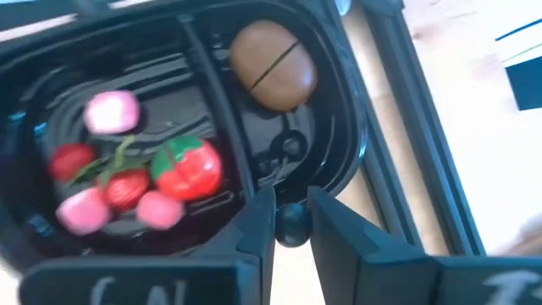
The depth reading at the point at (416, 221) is 24.9 centimeters.
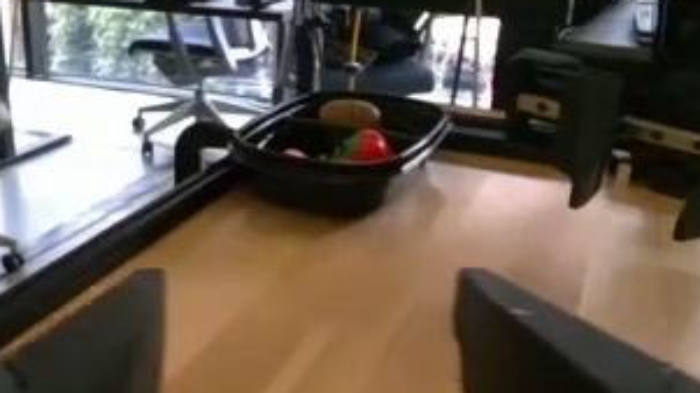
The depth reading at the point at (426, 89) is 280.5 centimeters.
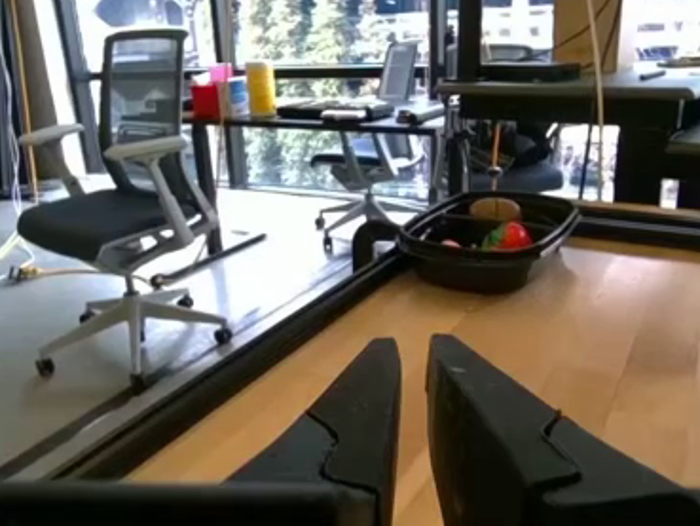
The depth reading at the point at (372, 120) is 199.8 centimeters.
